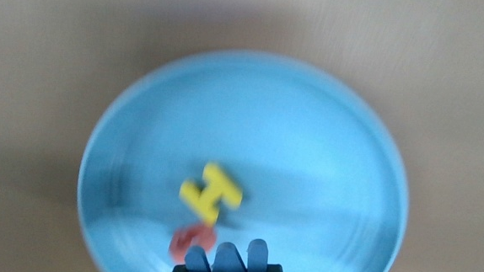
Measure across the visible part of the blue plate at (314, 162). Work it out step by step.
Actual span ≈ 18.6 cm
Edges: (81, 167), (406, 193)
Span in pixels = sqrt((406 - 81)^2 + (193 - 167)^2) = 326 px
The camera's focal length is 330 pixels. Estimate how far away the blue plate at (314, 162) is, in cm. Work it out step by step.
Depth = focal length * actual span / span in pixels = 330 * 18.6 / 326 = 18.8 cm
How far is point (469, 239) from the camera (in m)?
0.219
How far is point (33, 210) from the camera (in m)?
0.230
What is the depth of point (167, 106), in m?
0.186
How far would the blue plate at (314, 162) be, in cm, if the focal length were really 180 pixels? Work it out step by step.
Depth = focal length * actual span / span in pixels = 180 * 18.6 / 326 = 10.3 cm
